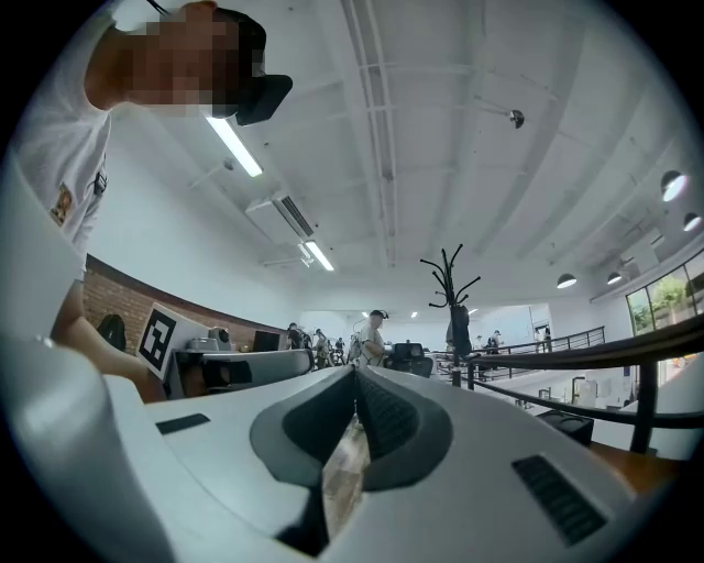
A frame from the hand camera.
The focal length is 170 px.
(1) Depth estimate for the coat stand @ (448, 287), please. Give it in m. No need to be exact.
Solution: about 1.0 m
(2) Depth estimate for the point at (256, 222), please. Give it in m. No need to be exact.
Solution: about 2.7 m
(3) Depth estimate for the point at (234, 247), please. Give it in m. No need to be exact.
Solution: about 3.3 m
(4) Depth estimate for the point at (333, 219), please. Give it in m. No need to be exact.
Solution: about 3.5 m
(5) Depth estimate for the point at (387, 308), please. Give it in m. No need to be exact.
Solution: about 5.0 m
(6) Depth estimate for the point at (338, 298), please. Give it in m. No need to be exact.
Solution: about 5.4 m
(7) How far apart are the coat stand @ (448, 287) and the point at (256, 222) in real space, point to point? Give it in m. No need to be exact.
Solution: about 3.1 m
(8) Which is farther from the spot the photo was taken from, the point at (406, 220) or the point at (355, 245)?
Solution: the point at (355, 245)
